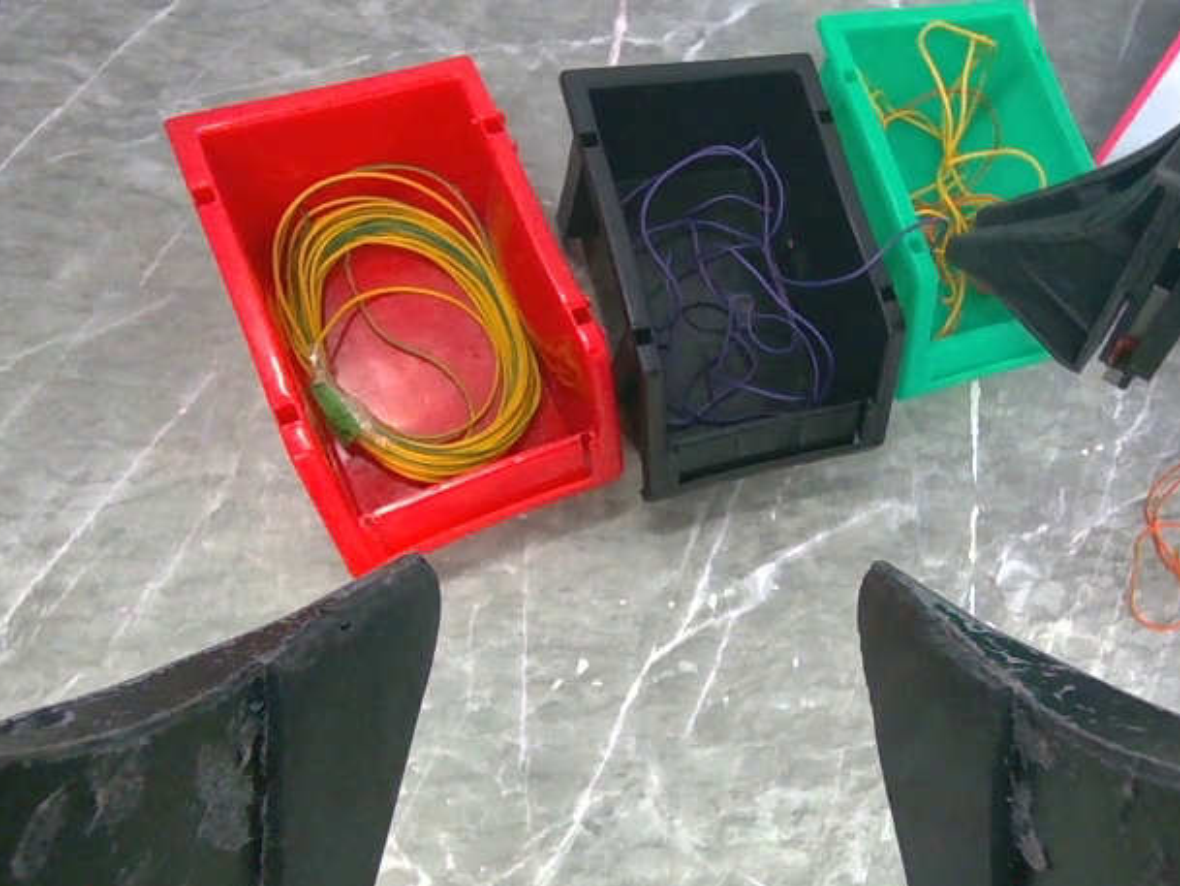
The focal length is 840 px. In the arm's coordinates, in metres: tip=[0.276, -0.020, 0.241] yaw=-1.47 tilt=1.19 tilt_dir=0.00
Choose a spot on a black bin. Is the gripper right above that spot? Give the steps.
Black bin: pixel (650, 111)
Spot straight below the gripper: (531, 656)
Error right in the image ≈ 0.032 m
Error up in the image ≈ 0.237 m
Image right, in the arm's axes = (cos(yaw), sin(yaw)) = (cos(-1.47), sin(-1.47)) = (0.101, -0.995)
Image up, in the arm's axes = (-sin(yaw), cos(yaw)) = (0.995, 0.101)
Move = error right × image right + error up × image up = 0.032 × (0.101, -0.995) + 0.237 × (0.995, 0.101) = (0.239, -0.008) m
Target = tip + move = (0.276, -0.020) + (0.239, -0.008) = (0.515, -0.028) m
Distance to move = √(0.239² + (-0.008)²) = 0.239 m
Lined up (within 0.02 m)? 0.239 ≥ 0.02, so no
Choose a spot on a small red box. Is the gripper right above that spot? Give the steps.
Small red box: pixel (417, 115)
Spot straight below the gripper: (531, 656)
Error right in the image ≈ -0.067 m
Error up in the image ≈ 0.214 m
Image right, in the arm's axes = (cos(yaw), sin(yaw)) = (cos(-1.47), sin(-1.47)) = (0.101, -0.995)
Image up, in the arm's axes = (-sin(yaw), cos(yaw)) = (0.995, 0.101)
Move = error right × image right + error up × image up = -0.067 × (0.101, -0.995) + 0.214 × (0.995, 0.101) = (0.206, 0.088) m
Target = tip + move = (0.276, -0.020) + (0.206, 0.088) = (0.482, 0.068) m
Distance to move = √(0.206² + 0.088²) = 0.224 m
Lined up (within 0.02 m)? 0.224 ≥ 0.02, so no
